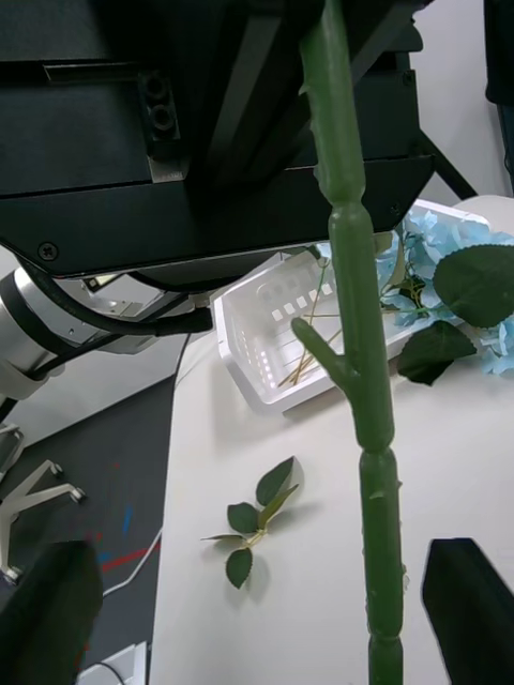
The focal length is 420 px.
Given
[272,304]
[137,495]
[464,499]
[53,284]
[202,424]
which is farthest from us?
[137,495]

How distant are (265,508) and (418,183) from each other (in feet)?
1.29

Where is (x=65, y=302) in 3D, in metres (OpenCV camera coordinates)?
(-0.070, -0.016, 0.159)

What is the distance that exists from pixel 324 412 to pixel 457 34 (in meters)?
2.13

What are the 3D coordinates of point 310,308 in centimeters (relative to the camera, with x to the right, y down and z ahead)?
(10.7, -6.4, 77.0)

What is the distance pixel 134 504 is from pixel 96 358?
1014mm

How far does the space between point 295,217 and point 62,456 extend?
2.69 metres

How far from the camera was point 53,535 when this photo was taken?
1.89 metres

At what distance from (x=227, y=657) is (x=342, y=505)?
6.53 inches

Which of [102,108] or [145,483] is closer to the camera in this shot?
[102,108]

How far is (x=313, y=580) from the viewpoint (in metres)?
0.37

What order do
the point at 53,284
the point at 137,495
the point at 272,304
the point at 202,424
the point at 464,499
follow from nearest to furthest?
the point at 53,284 → the point at 464,499 → the point at 202,424 → the point at 272,304 → the point at 137,495

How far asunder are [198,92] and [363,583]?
0.38 metres

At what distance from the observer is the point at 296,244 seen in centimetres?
11.2

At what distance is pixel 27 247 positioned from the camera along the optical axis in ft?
0.31

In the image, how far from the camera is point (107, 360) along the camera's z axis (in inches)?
99.09

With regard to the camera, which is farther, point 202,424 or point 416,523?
point 202,424

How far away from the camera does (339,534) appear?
1.294ft

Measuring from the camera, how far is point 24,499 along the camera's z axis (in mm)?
2025

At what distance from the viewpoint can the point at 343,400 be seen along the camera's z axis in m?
0.55

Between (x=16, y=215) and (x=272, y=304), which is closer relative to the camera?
(x=16, y=215)

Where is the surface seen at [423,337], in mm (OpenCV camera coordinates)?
(196, -7, 480)

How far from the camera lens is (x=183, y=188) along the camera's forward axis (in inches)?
3.98
